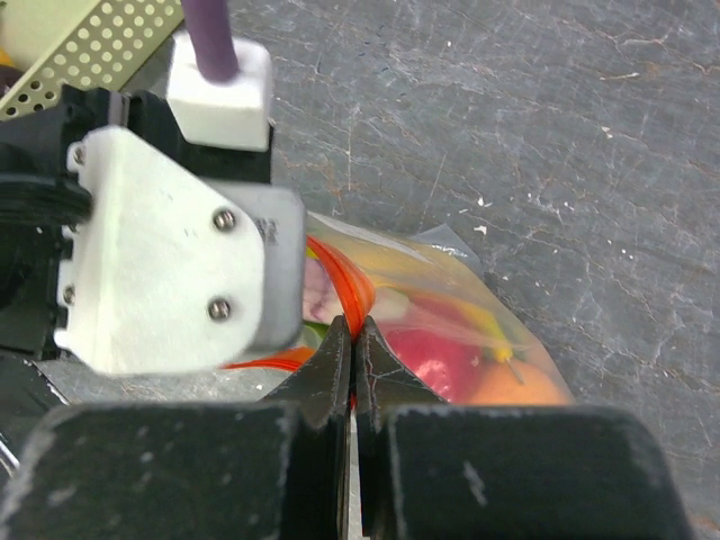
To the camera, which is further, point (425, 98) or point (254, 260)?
point (425, 98)

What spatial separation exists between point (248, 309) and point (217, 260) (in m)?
0.013

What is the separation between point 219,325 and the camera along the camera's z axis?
0.321ft

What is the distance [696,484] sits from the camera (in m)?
0.329

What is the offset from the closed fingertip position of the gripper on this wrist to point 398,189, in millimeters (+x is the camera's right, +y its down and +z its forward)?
(37, -90, 242)

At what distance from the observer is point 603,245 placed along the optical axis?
0.366 metres

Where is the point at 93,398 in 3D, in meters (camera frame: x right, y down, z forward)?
(-0.234, 0.112, 0.383)

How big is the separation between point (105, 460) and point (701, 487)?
1.418 ft

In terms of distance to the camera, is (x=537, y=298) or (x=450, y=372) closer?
(x=450, y=372)

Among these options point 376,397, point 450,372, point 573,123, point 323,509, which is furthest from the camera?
point 573,123

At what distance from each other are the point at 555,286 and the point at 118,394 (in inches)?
15.21

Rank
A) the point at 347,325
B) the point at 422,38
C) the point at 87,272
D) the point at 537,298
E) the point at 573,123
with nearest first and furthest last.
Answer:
1. the point at 87,272
2. the point at 347,325
3. the point at 537,298
4. the point at 573,123
5. the point at 422,38

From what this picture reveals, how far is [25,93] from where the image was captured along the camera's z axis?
364 mm

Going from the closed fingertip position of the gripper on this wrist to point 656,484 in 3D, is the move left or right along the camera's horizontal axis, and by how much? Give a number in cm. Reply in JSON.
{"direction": "right", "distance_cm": 2.3}

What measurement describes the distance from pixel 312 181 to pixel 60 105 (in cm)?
27.8

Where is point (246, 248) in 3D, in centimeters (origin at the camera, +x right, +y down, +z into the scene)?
(-2.5, -0.5, 9.9)

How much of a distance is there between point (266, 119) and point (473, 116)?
1.137 feet

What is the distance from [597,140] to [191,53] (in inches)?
15.48

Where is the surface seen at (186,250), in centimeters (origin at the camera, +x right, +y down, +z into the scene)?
(-3.8, -0.5, 9.6)

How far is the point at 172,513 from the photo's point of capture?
3.0 centimetres

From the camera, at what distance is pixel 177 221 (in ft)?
0.312

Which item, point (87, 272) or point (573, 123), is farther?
point (573, 123)

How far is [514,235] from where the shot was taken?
0.375 metres

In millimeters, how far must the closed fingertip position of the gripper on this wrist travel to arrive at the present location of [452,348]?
175

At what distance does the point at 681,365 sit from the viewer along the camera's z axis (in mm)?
345

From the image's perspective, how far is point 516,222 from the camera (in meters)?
0.377

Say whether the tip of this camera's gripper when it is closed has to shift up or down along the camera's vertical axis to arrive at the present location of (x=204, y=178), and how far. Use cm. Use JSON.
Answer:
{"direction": "up", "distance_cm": 3.8}
